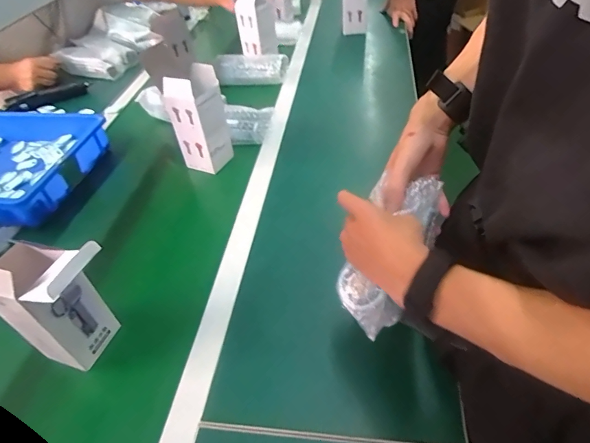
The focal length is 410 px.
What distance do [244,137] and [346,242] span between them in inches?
20.86

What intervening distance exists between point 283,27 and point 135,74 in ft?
1.51

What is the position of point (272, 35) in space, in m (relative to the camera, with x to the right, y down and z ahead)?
(-0.063, -0.525, 1.154)

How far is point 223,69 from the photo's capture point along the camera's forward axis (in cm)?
107.2

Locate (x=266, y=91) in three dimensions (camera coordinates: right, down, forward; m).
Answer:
(-0.077, -0.350, 1.106)

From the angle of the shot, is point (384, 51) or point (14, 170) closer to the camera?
point (14, 170)

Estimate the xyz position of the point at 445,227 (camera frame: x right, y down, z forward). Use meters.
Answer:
(0.185, 0.007, 0.497)

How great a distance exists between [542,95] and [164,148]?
791mm

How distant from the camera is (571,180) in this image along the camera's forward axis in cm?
24.2

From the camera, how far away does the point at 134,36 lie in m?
0.93

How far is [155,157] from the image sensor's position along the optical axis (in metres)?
0.89

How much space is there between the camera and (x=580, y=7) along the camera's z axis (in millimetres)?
215

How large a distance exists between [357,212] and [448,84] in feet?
0.61

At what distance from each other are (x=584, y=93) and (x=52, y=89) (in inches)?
48.97

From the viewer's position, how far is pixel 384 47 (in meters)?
1.27

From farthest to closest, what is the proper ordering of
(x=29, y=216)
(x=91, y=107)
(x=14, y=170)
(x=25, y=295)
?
(x=91, y=107) → (x=14, y=170) → (x=29, y=216) → (x=25, y=295)

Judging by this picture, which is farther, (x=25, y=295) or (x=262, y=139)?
(x=262, y=139)

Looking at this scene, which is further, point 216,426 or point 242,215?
point 242,215

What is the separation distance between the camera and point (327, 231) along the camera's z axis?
0.80 meters

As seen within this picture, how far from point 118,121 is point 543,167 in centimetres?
96.0

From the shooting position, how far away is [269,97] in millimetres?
1104

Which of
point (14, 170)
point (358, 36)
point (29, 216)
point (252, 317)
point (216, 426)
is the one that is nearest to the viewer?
point (216, 426)

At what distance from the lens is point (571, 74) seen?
0.23m
